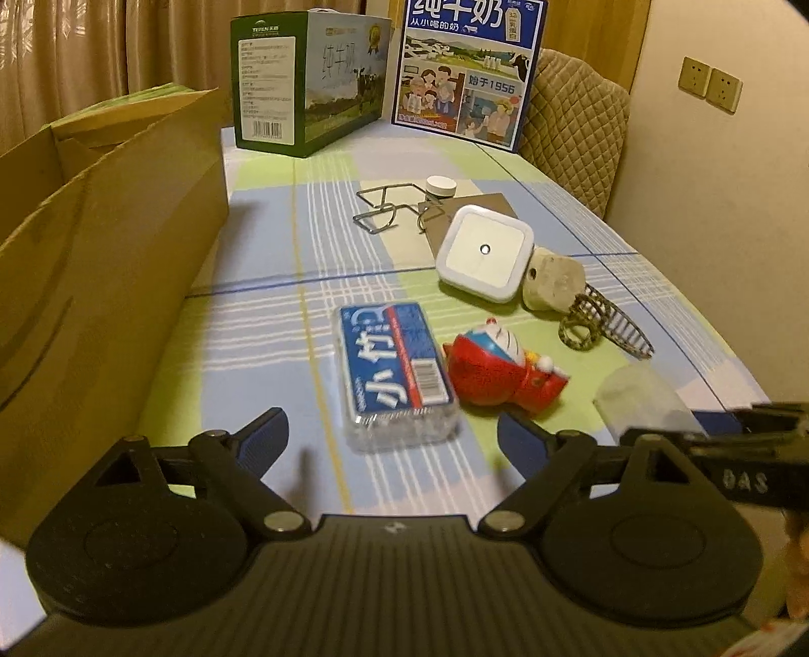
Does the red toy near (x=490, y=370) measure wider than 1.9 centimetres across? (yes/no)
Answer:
Yes
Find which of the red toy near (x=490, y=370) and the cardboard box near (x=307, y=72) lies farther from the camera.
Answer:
The cardboard box
